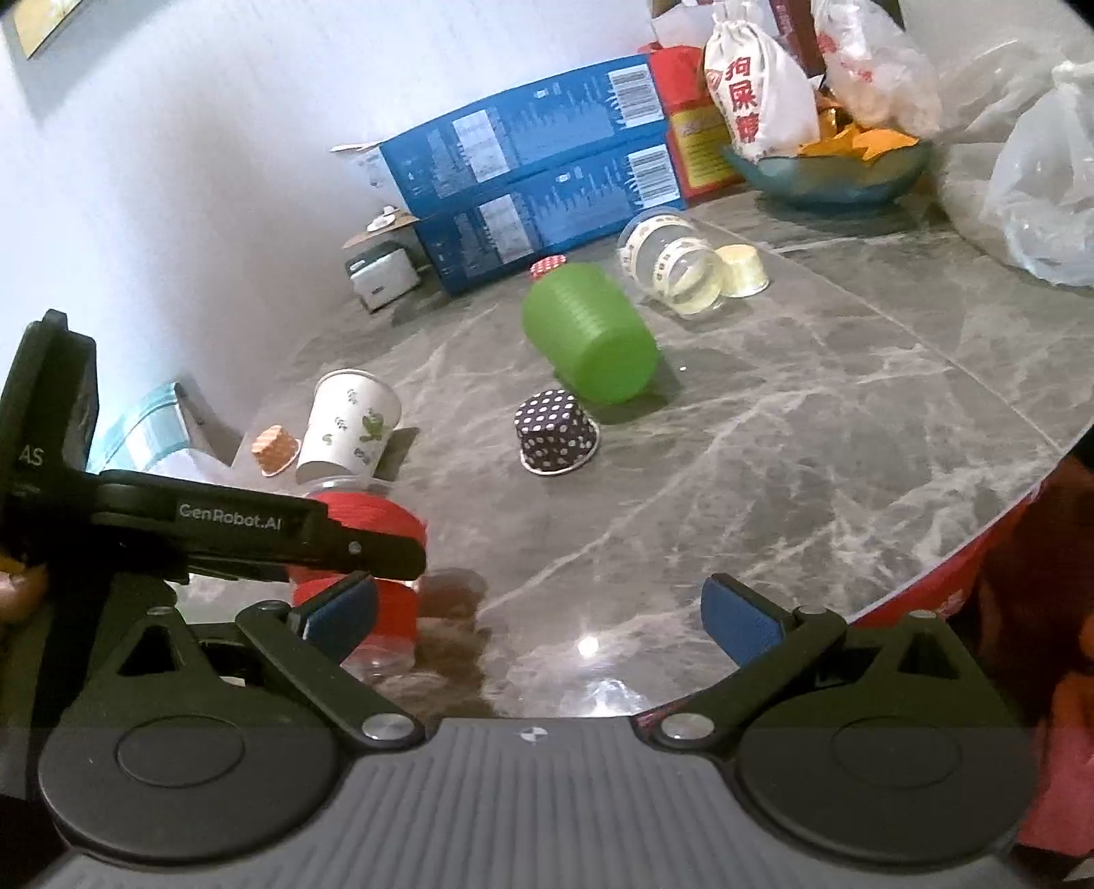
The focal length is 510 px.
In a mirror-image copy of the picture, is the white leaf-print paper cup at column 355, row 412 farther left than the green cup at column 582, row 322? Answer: no
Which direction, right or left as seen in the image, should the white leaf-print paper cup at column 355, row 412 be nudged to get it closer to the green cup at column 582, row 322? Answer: right
